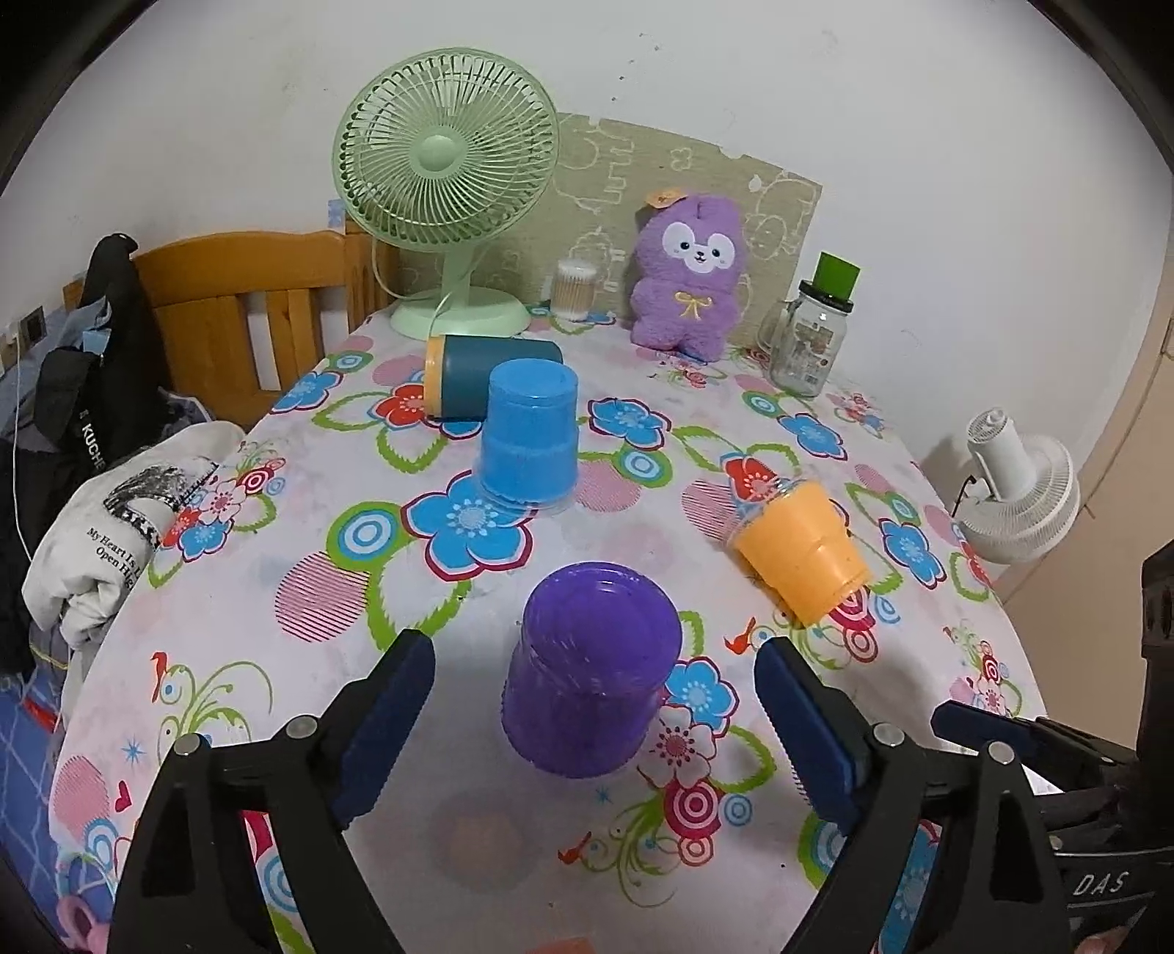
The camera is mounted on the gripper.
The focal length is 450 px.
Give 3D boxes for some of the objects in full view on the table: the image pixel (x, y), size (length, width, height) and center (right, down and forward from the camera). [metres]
1. purple plastic cup: [592, 660], [0.053, 0.053, 0.085], [-0.003, 0.081, 0.158] m

